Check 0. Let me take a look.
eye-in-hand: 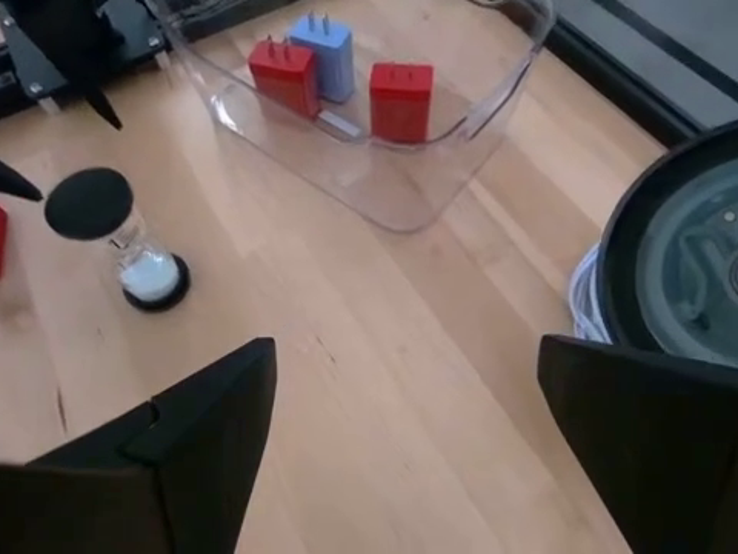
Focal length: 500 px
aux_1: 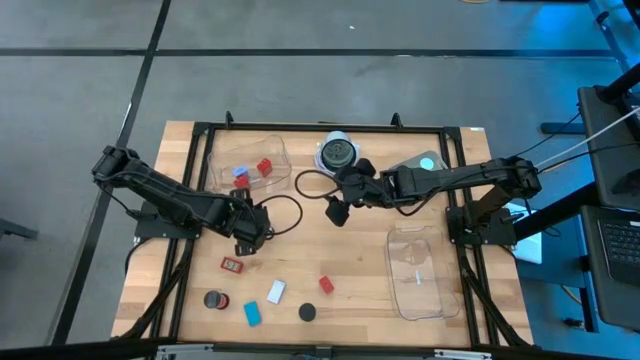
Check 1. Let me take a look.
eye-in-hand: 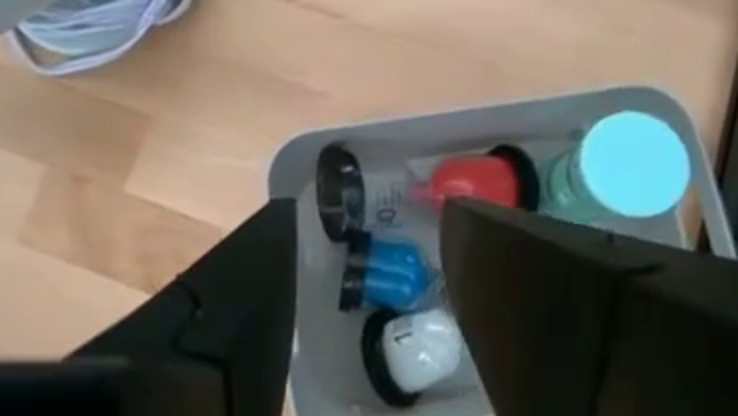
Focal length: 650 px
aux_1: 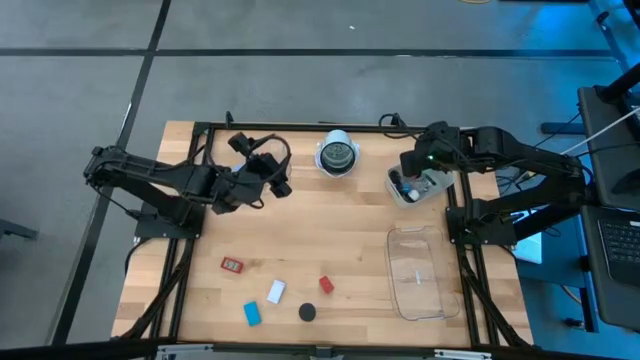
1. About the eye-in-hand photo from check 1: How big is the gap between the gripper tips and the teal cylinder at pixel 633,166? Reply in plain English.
Straight-line range from the fingertips to the teal cylinder at pixel 633,166: 19.4 centimeters.
